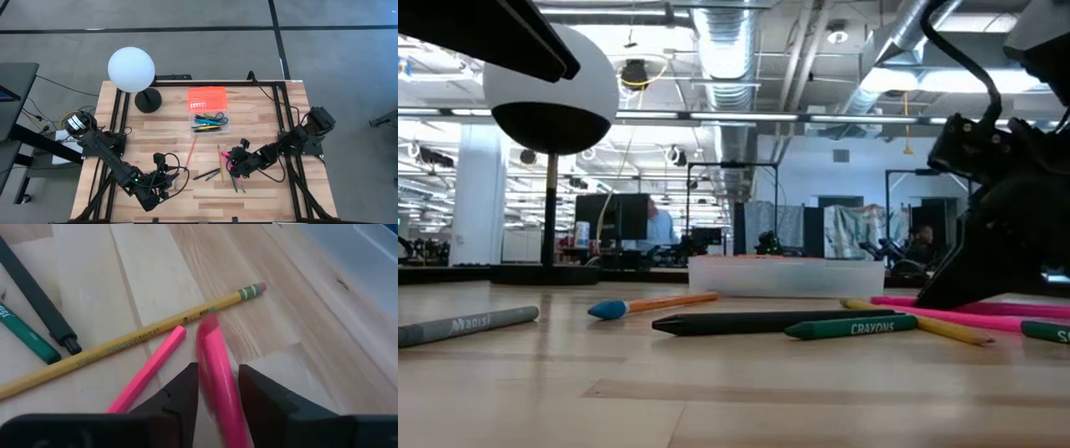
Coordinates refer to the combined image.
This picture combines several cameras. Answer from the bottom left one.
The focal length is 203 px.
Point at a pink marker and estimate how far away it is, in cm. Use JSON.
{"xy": [217, 379], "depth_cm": 10.4}
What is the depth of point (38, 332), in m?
0.118
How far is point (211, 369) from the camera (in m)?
0.107
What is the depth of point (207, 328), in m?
0.122
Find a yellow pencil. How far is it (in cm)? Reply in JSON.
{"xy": [137, 339], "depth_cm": 11.7}
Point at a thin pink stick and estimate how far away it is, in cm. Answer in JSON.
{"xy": [146, 373], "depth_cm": 10.7}
